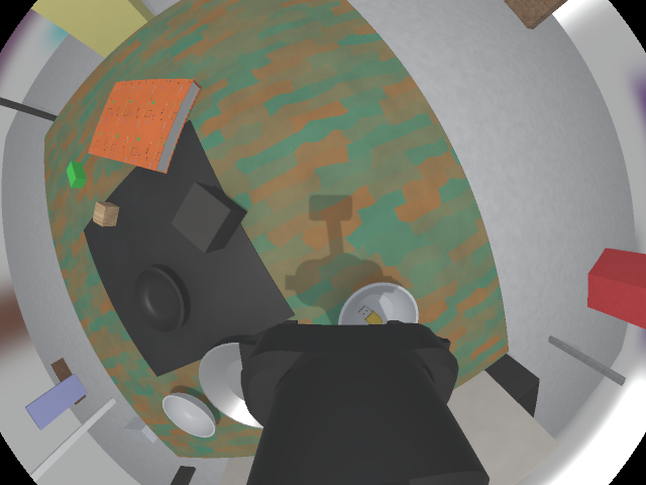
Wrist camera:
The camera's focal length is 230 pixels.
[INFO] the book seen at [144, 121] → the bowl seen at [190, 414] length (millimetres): 480
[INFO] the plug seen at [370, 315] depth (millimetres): 263
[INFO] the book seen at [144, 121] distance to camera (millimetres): 226
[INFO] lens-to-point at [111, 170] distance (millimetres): 256
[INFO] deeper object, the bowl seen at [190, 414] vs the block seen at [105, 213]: bowl
